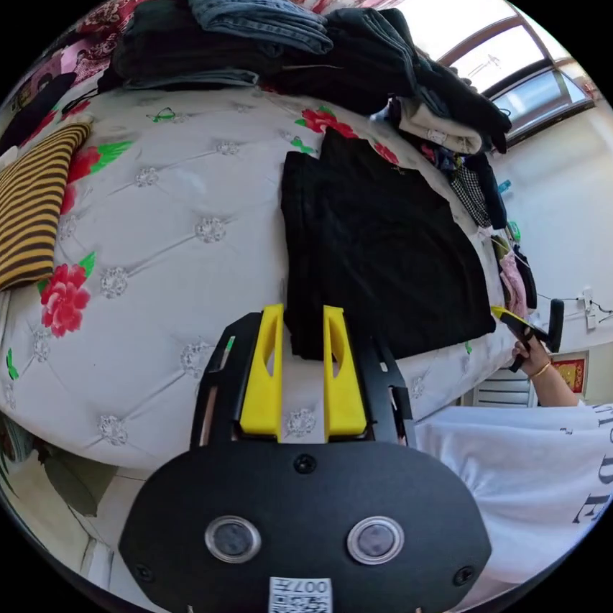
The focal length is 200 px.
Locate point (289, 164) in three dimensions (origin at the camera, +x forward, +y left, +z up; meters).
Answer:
(0.304, 0.031, 0.249)

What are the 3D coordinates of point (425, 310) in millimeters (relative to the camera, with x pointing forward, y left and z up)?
(364, -239, -9)

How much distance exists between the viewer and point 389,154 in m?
0.492

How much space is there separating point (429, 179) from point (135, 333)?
0.929 metres

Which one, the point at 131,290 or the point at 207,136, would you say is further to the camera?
the point at 207,136

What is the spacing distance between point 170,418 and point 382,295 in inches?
13.75

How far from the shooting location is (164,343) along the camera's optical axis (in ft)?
0.625

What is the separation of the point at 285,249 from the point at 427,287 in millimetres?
308

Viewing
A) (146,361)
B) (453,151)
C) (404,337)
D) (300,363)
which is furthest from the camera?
(453,151)

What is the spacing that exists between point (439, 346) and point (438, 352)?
0.016 meters

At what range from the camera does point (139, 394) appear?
0.163m

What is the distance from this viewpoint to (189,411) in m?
0.183

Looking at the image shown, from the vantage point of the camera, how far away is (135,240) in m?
0.195

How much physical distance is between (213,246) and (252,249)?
2.08 inches

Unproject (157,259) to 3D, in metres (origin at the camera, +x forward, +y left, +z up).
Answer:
(0.205, 0.184, 0.058)

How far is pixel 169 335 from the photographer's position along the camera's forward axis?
194 mm

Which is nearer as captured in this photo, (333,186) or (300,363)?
(300,363)

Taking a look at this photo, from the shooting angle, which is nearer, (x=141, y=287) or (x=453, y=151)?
(x=141, y=287)

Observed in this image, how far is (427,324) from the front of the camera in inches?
14.22

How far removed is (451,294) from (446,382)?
0.703 feet

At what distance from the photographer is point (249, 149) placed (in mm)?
289

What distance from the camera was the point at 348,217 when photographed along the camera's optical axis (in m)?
0.331

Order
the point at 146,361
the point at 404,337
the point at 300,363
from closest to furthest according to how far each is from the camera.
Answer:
the point at 146,361, the point at 300,363, the point at 404,337
